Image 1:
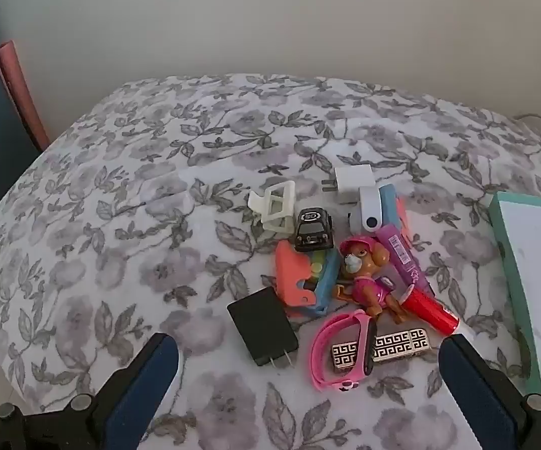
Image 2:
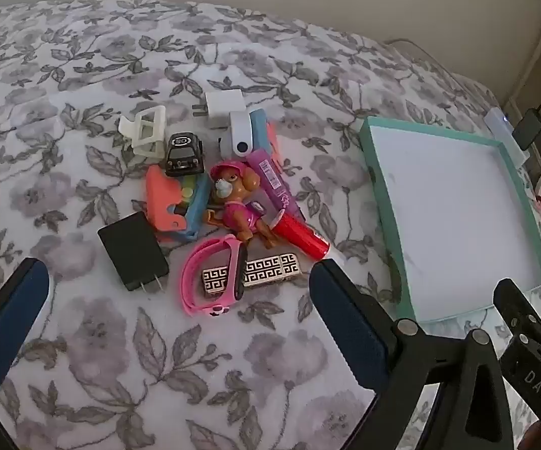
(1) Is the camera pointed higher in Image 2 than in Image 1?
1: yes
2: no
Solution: 2
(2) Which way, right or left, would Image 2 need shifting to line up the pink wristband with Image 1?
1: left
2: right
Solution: 2
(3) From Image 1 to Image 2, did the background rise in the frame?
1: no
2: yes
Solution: 2
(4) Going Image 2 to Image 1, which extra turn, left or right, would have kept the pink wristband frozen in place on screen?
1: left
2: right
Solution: 2
